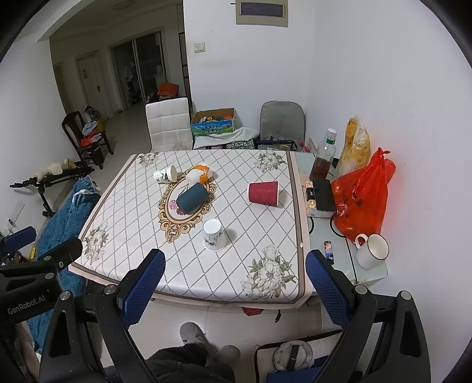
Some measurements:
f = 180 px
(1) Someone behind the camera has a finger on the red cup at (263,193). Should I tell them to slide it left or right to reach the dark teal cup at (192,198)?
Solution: Left
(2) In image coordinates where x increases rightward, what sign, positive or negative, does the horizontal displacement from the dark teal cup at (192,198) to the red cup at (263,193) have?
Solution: Positive
